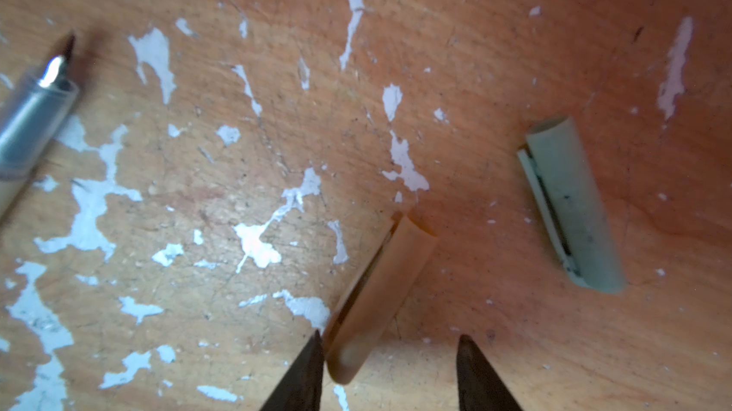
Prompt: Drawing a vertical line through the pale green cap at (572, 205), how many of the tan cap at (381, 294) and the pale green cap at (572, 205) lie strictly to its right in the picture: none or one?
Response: none

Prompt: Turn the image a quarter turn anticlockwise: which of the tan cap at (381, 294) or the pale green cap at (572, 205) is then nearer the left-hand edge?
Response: the pale green cap

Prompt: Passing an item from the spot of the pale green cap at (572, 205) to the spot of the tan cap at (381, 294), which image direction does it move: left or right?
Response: left

